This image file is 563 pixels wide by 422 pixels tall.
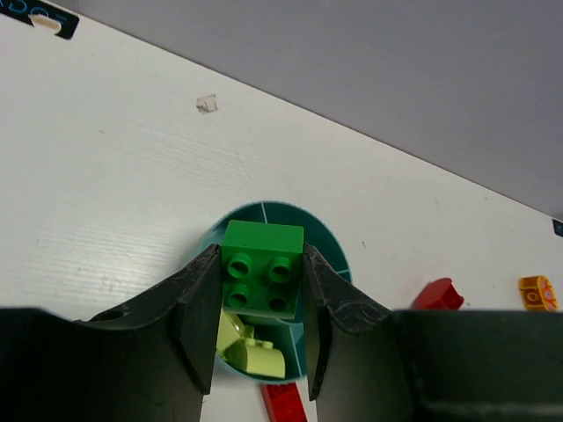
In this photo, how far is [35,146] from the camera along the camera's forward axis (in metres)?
0.32

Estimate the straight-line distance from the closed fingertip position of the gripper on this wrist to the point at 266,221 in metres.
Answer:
0.15

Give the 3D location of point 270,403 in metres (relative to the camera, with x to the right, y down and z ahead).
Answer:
(-0.004, 0.183, 0.333)

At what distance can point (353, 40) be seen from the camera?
368mm

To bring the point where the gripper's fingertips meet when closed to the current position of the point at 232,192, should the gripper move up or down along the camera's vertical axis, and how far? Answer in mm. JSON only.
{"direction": "up", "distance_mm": 42}

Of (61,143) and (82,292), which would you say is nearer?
(82,292)

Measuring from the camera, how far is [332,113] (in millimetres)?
485

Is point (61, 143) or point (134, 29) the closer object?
point (61, 143)

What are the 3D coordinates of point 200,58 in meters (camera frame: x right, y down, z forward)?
(-0.091, -0.190, 0.418)

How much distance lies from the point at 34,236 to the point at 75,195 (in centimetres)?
4.9

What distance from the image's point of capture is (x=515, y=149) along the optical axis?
507mm

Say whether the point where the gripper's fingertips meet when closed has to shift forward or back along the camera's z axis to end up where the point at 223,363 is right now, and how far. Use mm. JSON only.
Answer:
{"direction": "forward", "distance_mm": 100}

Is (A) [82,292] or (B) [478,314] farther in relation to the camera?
(A) [82,292]

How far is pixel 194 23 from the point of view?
1.219ft

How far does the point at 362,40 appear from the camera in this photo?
0.36 metres

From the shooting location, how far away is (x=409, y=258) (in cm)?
48.8

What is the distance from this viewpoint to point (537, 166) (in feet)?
1.77

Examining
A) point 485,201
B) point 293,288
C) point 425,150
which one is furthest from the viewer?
point 485,201

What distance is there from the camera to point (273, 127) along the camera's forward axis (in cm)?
44.6

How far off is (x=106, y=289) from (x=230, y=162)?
0.19m

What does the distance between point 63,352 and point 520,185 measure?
28.58 inches

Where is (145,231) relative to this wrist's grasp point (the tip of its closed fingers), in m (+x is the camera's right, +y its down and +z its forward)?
(-0.123, 0.001, 0.193)

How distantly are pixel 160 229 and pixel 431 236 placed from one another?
39.3cm

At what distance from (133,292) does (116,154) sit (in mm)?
140

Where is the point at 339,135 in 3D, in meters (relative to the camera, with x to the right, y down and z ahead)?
(0.093, -0.112, 0.494)

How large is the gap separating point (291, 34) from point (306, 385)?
0.38 m

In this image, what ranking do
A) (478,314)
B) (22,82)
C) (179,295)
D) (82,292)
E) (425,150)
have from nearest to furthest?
1. (478,314)
2. (179,295)
3. (82,292)
4. (22,82)
5. (425,150)
